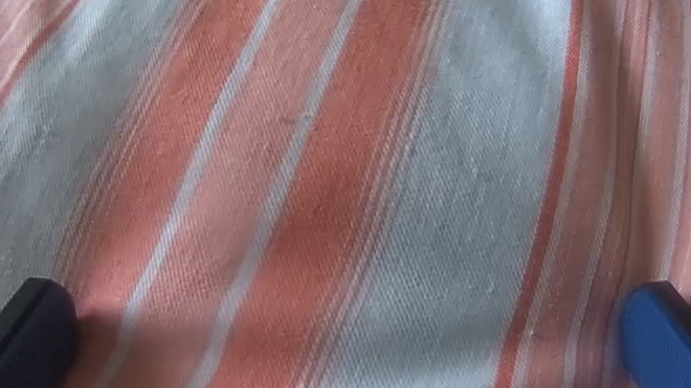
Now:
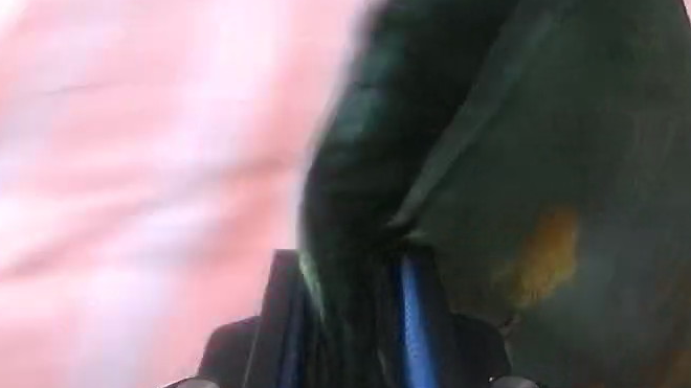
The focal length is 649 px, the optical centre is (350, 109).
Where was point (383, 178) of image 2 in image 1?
moved
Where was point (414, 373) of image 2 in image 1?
on the gripper
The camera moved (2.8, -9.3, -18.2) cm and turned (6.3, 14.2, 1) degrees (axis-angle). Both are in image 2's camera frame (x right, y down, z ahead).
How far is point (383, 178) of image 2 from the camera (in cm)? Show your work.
Same point in image 1: it moved, so can't triangulate
Depth ≈ 10.8 cm
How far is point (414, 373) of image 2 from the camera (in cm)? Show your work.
Same point in image 1: it moves with the camera, so can't triangulate
Depth ≈ 8.1 cm
